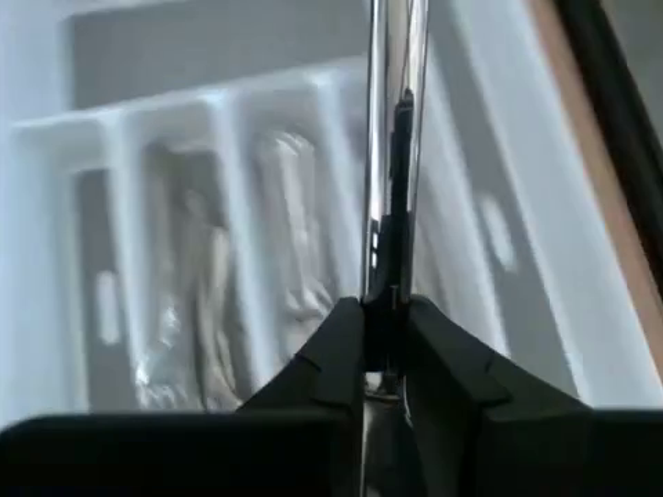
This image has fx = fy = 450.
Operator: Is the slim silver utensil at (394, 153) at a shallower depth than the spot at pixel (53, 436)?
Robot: No.
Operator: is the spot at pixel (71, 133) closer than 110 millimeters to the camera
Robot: No.
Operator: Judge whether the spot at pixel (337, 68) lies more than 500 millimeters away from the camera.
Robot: No.
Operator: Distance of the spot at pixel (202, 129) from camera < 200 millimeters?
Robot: No.
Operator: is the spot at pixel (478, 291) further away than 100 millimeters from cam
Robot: Yes.
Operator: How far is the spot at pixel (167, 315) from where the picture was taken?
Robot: 259 millimeters.
